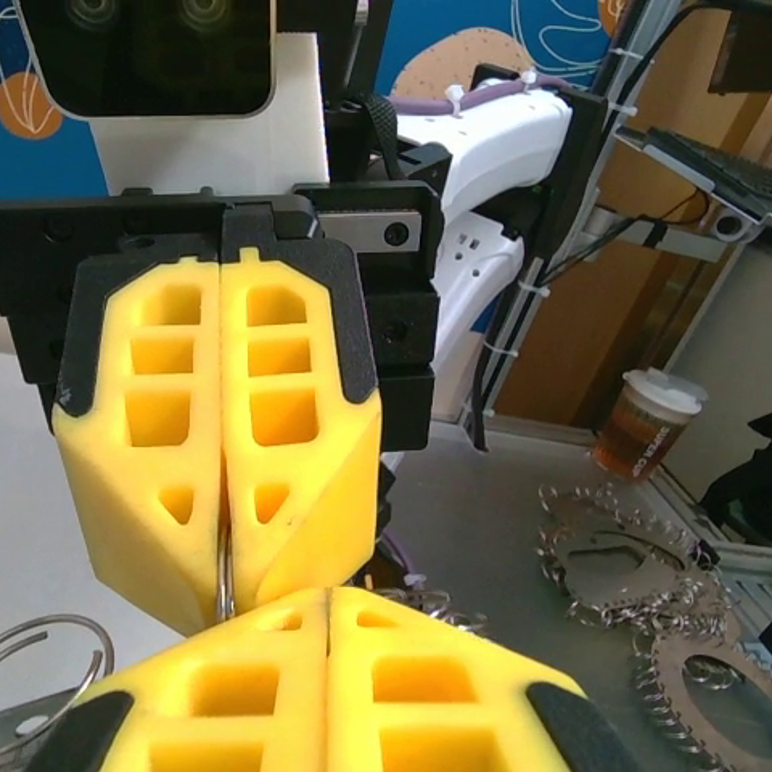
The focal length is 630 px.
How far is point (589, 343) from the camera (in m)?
1.042
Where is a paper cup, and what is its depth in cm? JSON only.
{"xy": [648, 422], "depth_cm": 77.0}
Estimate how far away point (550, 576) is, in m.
0.599
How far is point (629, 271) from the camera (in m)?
0.982
